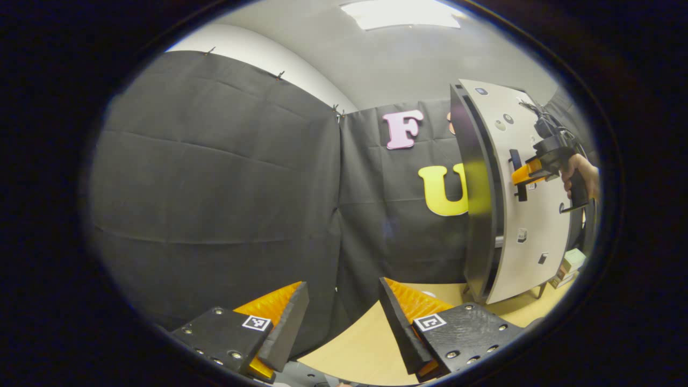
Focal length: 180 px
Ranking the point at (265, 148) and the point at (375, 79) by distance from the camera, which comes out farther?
The point at (375, 79).
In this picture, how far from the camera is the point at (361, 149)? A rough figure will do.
~118 cm.
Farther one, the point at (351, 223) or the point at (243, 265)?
The point at (351, 223).
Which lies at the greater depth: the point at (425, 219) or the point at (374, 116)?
The point at (374, 116).
